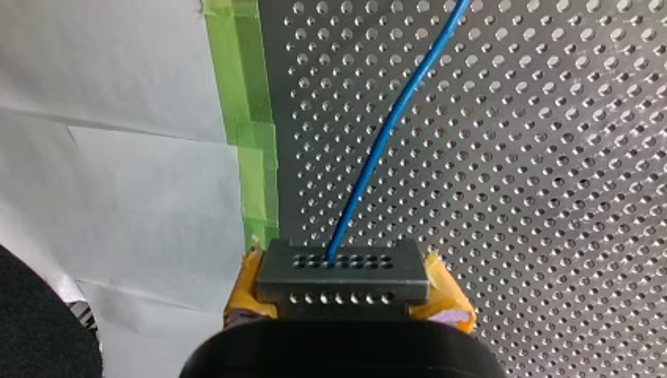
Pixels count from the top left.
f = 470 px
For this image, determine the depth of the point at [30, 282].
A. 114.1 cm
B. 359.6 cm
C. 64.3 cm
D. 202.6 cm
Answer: C
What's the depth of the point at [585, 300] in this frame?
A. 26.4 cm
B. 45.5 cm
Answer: B
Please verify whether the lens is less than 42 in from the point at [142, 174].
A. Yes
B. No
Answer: A
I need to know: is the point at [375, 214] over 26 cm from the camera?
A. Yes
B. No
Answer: A
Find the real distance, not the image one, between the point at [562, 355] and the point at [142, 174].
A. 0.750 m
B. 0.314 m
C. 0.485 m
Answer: C
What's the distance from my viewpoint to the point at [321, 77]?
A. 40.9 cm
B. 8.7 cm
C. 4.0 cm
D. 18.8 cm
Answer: A
